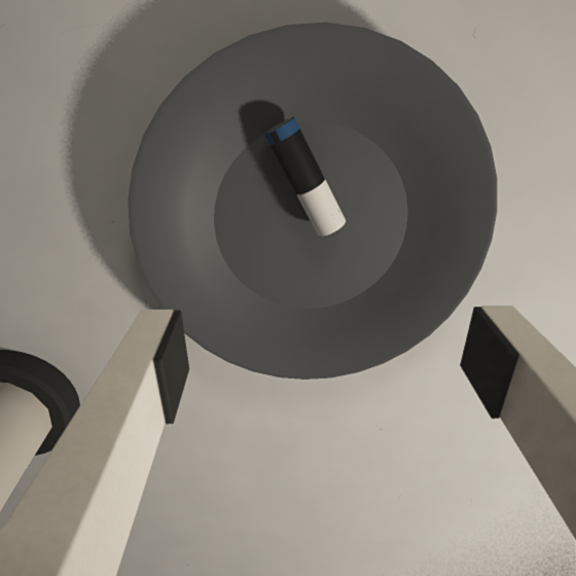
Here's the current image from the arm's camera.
From where the camera stands, is the spot at pixel x=189, y=69 or the plate seen at x=259, y=236 closer?
spot at pixel x=189, y=69
Depth to the battery seen at x=306, y=176, please. I need it in mm. A rough figure will do. Number only.
226
Identify the one closer to the camera: the spot at pixel x=189, y=58 or the spot at pixel x=436, y=258.
spot at pixel x=189, y=58
What depth does the camera see the spot at pixel x=556, y=144 at (mm)? A rough figure will do. Number only.
244
How far is the spot at pixel x=505, y=230 from where the picture was taken (mm)? A rough figure will do. Number only.
268
Verify: the spot at pixel x=467, y=538 has smaller depth from the camera than the spot at pixel x=254, y=196. Yes or no?
No.
how far between the plate seen at x=259, y=236 and the battery seen at x=306, y=176
I need it in mm. A rough figure will do. Number only.
53
